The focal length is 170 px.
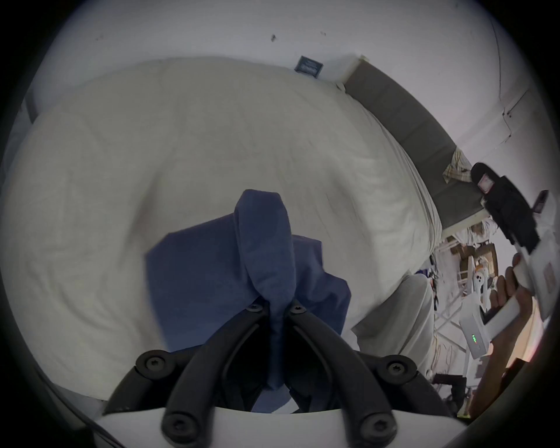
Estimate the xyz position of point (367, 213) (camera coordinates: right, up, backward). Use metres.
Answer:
(0.217, 0.030, -0.377)

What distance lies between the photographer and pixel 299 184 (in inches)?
12.59

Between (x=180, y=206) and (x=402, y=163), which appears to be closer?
(x=180, y=206)

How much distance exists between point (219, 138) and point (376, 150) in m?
0.566

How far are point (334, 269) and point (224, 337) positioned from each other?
25.2 cm

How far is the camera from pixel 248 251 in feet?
0.361

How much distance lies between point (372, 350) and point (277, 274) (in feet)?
1.386

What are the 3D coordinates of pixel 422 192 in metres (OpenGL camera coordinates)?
(0.633, 0.146, -0.557)

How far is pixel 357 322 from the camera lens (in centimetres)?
28.2

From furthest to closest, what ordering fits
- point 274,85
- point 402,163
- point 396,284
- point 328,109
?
point 402,163
point 328,109
point 274,85
point 396,284

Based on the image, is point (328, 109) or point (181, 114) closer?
point (181, 114)

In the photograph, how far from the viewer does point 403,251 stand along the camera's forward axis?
0.392 m

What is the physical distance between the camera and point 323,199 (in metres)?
0.330

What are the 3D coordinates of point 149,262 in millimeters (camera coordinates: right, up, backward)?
(-168, -48, -167)

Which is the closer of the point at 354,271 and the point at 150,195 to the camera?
the point at 150,195

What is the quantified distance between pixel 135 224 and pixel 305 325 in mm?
245

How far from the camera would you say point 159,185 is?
0.210 m

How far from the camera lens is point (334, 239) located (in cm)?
30.5

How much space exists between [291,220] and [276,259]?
17.6cm

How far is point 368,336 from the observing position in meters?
0.362

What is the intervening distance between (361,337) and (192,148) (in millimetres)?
655

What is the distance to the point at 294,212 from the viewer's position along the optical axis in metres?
0.289

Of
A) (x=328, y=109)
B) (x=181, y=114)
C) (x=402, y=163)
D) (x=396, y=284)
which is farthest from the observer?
(x=402, y=163)
